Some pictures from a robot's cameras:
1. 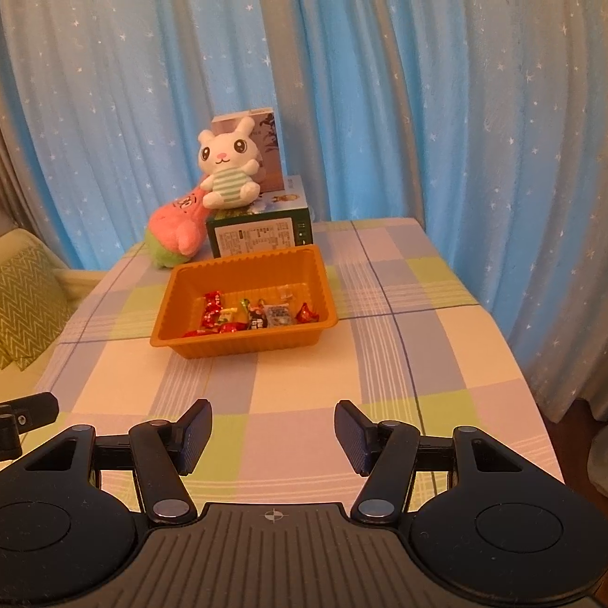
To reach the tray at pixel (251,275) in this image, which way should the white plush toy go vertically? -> Down
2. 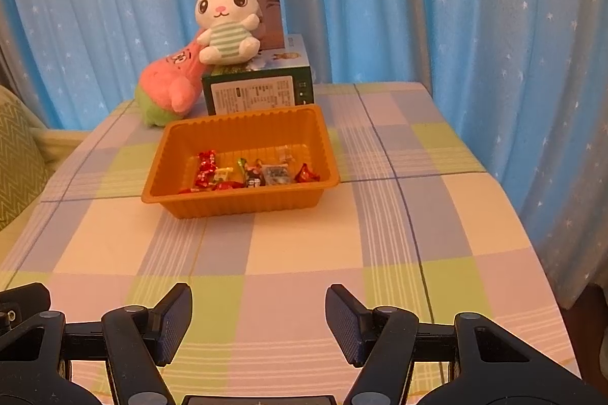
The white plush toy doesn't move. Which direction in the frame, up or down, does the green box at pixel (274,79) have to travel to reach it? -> Up
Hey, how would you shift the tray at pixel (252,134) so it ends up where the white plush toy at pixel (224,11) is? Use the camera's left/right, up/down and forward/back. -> Left by 5.2 centimeters, up by 23.1 centimeters, back by 2.1 centimeters
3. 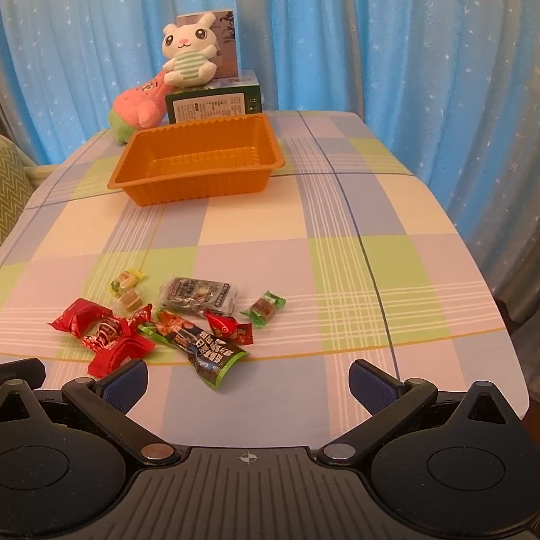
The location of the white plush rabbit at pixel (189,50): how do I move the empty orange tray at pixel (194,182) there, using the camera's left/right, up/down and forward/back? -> Left by 4.4 centimeters, up by 34.2 centimeters, forward by 6.3 centimeters
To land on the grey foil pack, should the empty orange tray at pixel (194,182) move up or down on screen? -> Down
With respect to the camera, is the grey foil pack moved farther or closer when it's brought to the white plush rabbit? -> Farther
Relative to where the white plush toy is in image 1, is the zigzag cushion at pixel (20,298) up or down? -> Down
